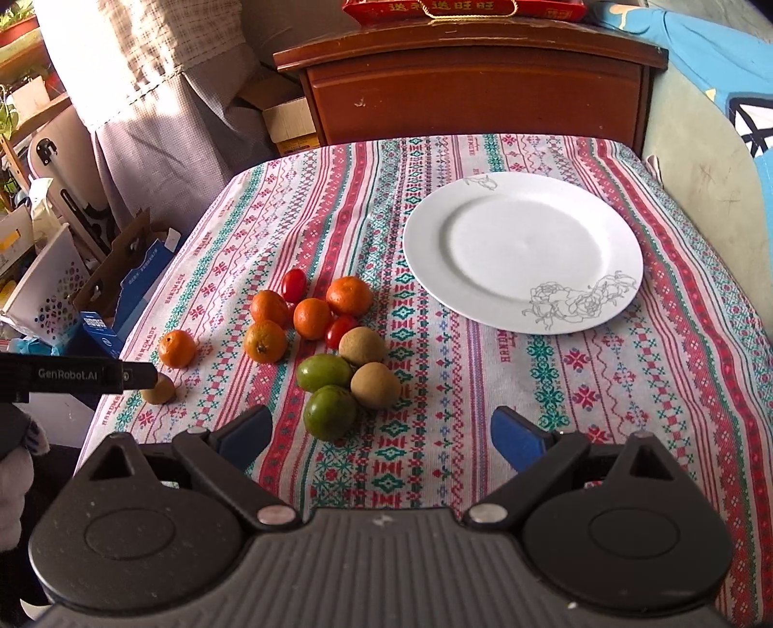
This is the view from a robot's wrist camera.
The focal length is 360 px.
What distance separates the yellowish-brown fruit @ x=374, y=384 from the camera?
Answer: About 20.2 cm.
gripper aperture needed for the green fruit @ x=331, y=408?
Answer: About 2.8 cm.
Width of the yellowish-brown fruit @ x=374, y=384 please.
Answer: About 2.9 cm.
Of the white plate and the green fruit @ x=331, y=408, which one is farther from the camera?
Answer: The white plate.
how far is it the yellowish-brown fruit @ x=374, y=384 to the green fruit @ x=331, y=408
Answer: About 2.8 cm.
